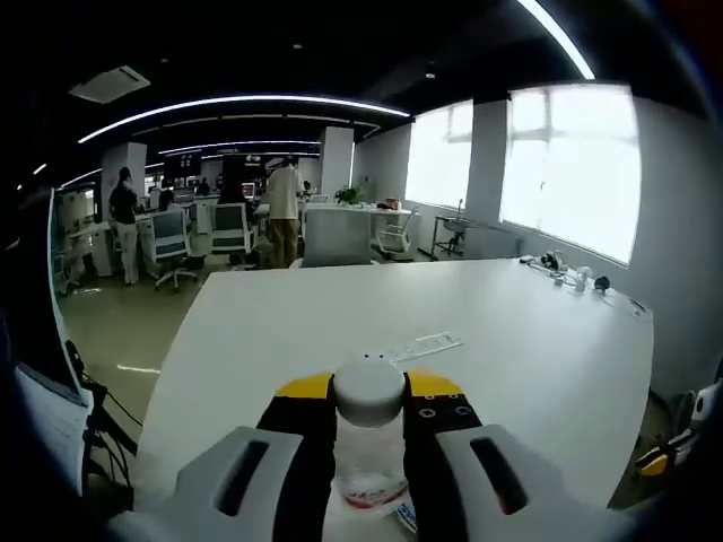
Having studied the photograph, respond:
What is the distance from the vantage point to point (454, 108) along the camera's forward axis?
3087 mm

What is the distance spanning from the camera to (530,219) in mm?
2235

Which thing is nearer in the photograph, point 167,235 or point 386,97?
point 167,235

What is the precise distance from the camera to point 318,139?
18.491ft

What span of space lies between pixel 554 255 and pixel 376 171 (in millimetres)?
4994

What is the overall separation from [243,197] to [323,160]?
3505 millimetres

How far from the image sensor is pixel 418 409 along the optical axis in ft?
0.241

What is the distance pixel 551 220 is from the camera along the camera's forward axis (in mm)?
1966

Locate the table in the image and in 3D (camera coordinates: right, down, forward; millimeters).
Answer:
[542, 350], at (495, 236, 517)

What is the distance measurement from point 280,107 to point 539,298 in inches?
210.99

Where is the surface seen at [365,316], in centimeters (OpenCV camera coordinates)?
(-1.1, 13.9, 67.1)

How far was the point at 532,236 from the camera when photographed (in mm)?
2184

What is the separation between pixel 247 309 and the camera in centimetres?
62.9

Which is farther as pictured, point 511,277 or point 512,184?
point 512,184

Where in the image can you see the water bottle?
(369, 443)

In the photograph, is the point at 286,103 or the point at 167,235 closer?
the point at 167,235

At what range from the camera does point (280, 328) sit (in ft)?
1.882

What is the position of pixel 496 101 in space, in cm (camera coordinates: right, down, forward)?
(167.3, -219.2, 222.6)

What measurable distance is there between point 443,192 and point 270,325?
12.135 feet
